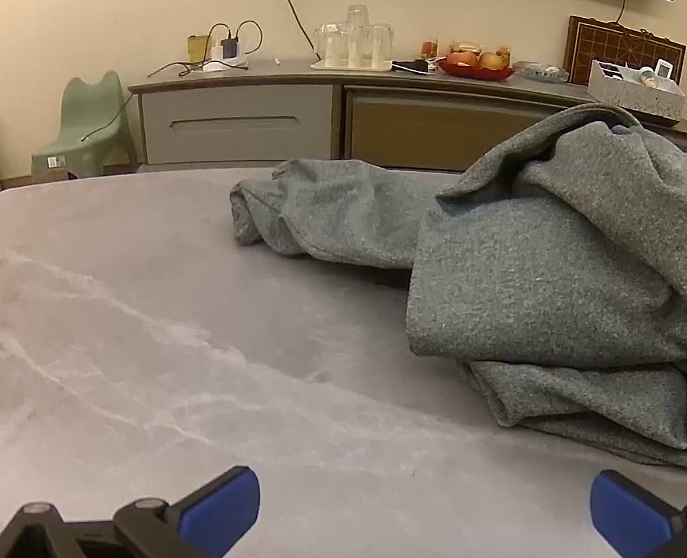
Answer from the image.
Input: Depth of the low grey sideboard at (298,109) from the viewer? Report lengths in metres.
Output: Approx. 1.383 m.
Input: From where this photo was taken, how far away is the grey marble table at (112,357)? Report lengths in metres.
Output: Approx. 0.299 m.
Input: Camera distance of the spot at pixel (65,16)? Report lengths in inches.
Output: Approx. 61.6 in.
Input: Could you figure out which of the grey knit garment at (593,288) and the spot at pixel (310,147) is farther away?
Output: The spot at pixel (310,147).
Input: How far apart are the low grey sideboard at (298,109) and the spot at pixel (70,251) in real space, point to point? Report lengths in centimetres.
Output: Approx. 106.1 cm.
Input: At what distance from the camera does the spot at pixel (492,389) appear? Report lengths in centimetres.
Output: Approx. 25.0 cm.
